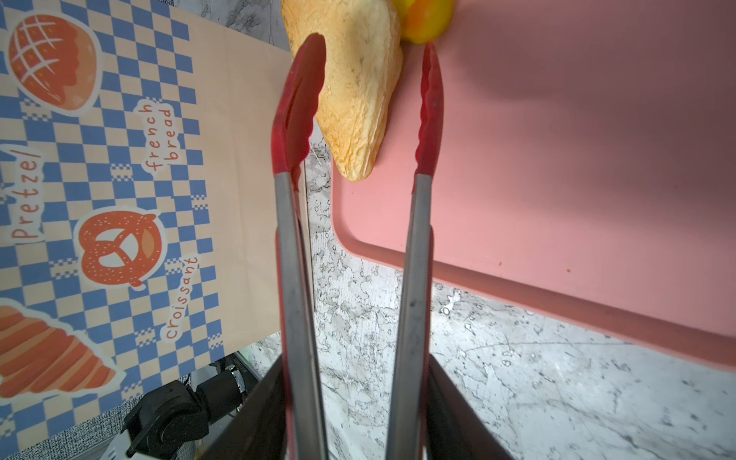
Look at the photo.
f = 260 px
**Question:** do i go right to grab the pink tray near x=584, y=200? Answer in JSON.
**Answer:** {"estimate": true}

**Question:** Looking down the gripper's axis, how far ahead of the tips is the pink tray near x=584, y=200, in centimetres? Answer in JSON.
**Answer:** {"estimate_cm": 6.6}

